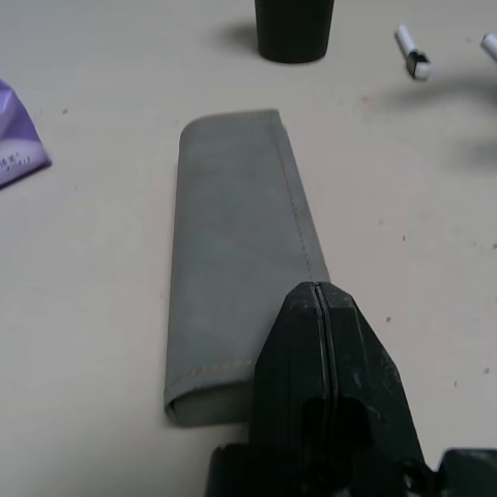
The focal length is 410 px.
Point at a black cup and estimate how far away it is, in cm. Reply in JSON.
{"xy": [292, 26], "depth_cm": 31.6}
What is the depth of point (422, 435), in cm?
13.1
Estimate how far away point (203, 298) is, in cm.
12.4
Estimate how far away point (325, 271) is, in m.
0.130
